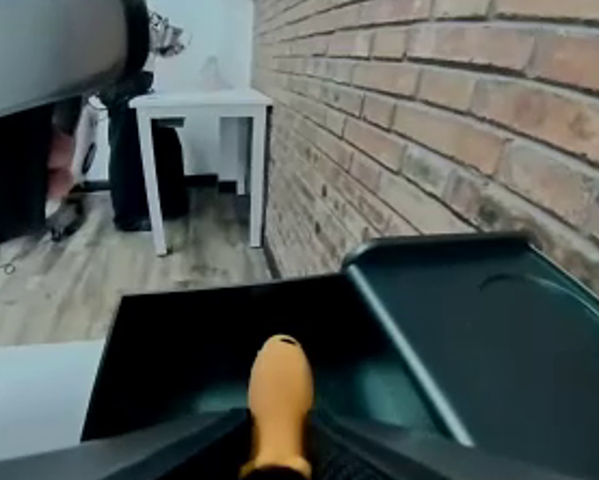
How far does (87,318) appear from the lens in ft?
3.757

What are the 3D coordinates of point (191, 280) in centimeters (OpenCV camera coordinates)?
(-49.8, 18.4, 145.1)

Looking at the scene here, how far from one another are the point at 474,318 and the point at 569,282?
0.305 feet

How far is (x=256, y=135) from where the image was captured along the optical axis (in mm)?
1464

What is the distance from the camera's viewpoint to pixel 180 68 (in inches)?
69.42

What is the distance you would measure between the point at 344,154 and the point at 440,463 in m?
0.709

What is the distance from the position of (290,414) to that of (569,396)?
0.113 metres

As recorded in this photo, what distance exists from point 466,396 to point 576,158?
0.267 meters

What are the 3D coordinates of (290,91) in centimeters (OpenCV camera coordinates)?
(-2.7, -52.8, 111.2)

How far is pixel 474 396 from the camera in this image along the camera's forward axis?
10.5 centimetres

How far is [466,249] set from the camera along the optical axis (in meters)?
0.184

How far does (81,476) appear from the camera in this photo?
49 millimetres

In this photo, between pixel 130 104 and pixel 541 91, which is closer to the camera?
pixel 541 91

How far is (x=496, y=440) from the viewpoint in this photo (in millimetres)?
91

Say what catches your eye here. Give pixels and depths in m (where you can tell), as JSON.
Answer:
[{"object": "screwdriver", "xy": [280, 403], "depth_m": 0.108}, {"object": "container", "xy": [150, 338]}]

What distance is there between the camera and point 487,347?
0.414 feet

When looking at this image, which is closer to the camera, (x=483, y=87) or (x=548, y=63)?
(x=548, y=63)

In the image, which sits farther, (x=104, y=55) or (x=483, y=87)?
(x=483, y=87)
